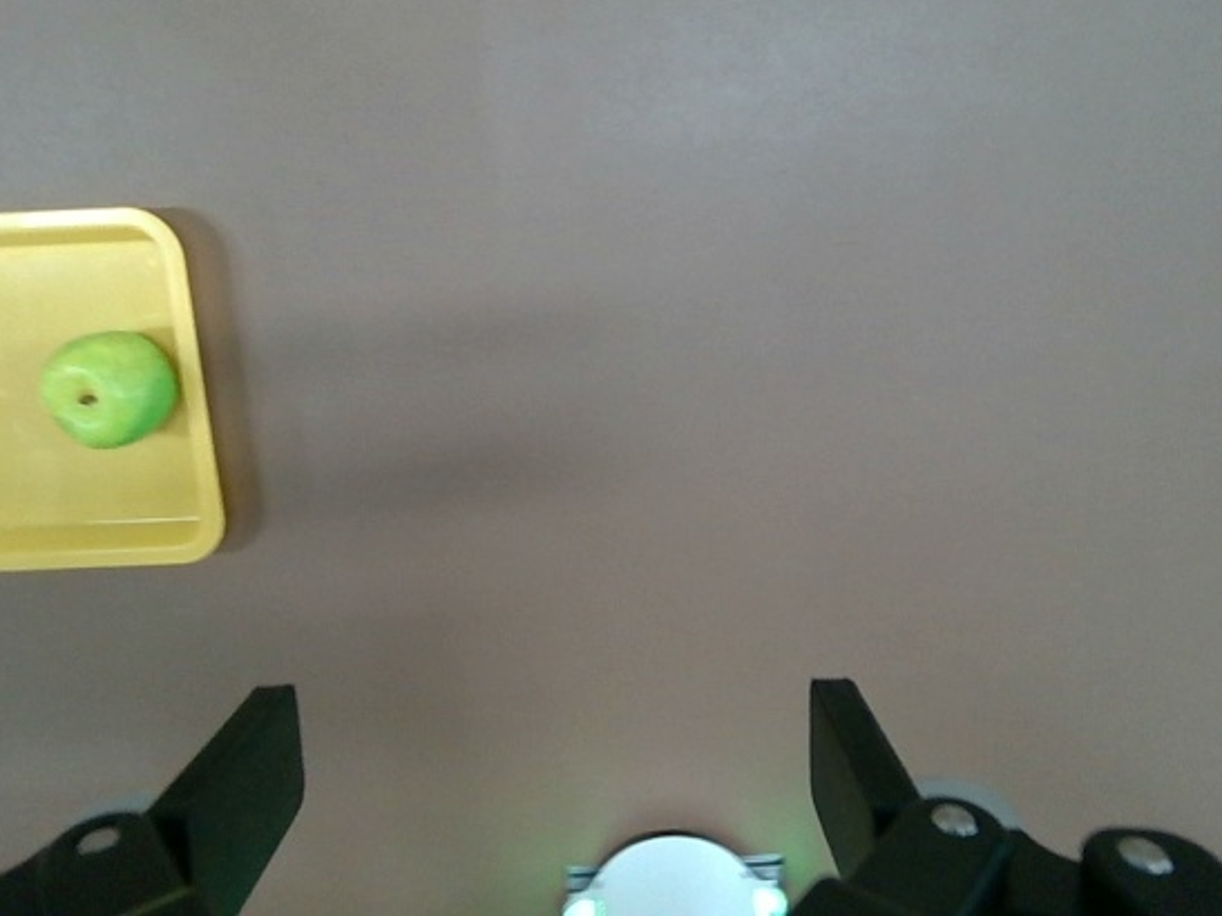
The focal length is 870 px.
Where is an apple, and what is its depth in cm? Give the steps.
Pixel: (112, 389)
Endpoints: (85, 336), (137, 440)
Span in pixels = sqrt((137 - 85)^2 + (440 - 336)^2) = 116 px
Actual span ≈ 7.8 cm
Depth = focal length * actual span / span in pixels = 870 * 7.8 / 116 = 58.5 cm
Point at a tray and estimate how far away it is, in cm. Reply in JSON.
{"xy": [52, 539], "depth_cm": 66.1}
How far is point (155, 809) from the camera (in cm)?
11.2
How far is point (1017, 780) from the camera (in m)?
0.719
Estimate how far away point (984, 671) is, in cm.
69.6
